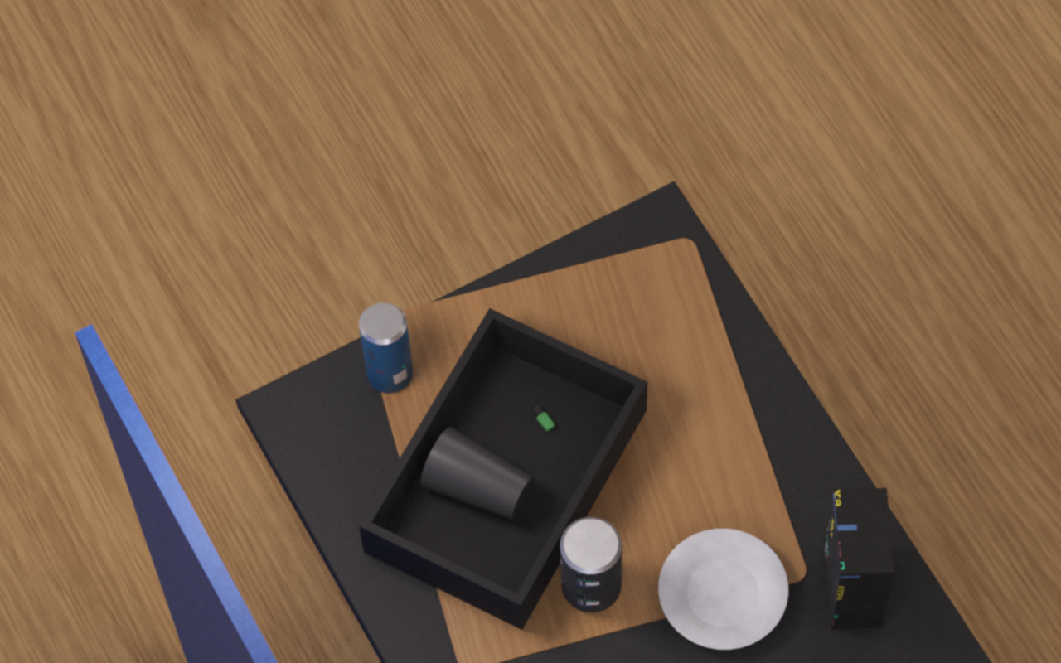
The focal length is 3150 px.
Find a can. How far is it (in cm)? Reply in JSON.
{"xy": [386, 347], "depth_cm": 348.1}
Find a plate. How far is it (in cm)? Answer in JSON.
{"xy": [723, 588], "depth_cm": 347.2}
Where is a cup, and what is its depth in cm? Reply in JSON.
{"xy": [476, 476], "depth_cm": 346.8}
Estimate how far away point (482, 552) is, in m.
3.499
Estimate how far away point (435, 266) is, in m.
4.433
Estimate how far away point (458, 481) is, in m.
3.472
